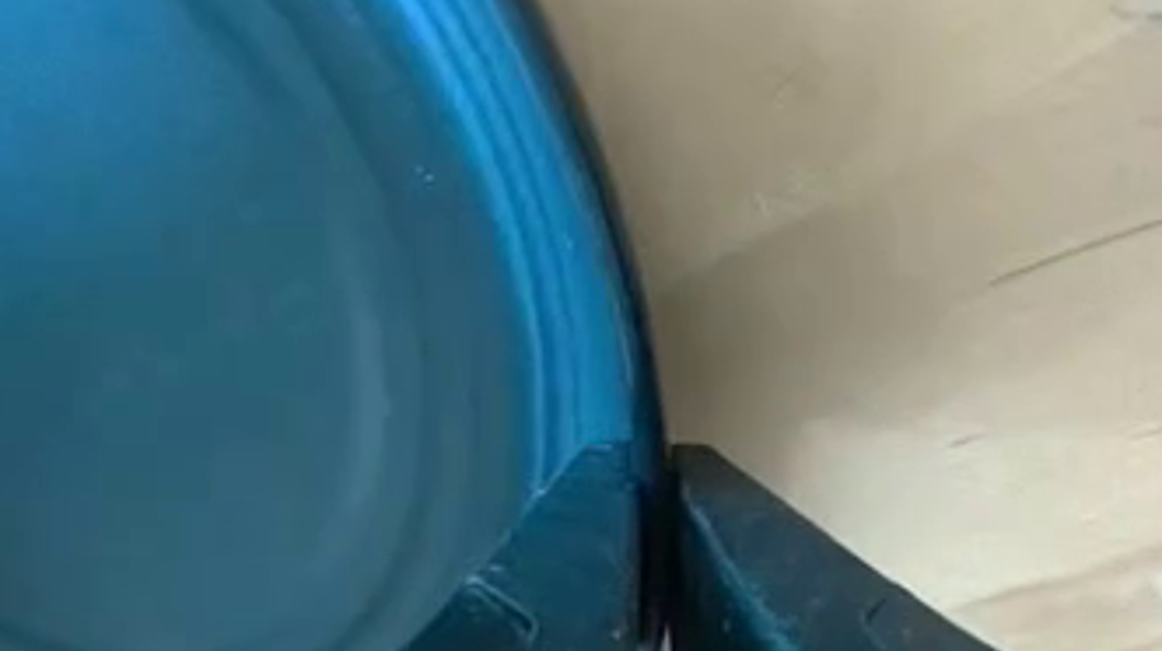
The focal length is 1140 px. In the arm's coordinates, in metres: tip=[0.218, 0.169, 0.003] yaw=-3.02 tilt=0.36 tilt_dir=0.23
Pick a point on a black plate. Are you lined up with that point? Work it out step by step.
Black plate: at (33, 309)
Going straight down, the gripper lands at: (704, 419)
Gap right in the picture ≈ -0.086 m
Gap up in the picture ≈ 0.003 m
Picture right, in the arm's axes = (cos(yaw), sin(yaw)) = (cos(-3.02), sin(-3.02)) = (-0.993, -0.121)
Picture up, in the arm's axes = (-sin(yaw), cos(yaw)) = (0.121, -0.993)
Move = gap right × picture right + gap up × picture up = -0.086 × (-0.993, -0.121) + 0.003 × (0.121, -0.993) = (0.086, 0.007) m
Target = tip + move = (0.218, 0.169) + (0.086, 0.007) = (0.304, 0.176) m
Distance to move = √(0.086² + 0.007²) = 0.086 m
Lined up (within 0.02 m)? 0.086 ≥ 0.02, so no
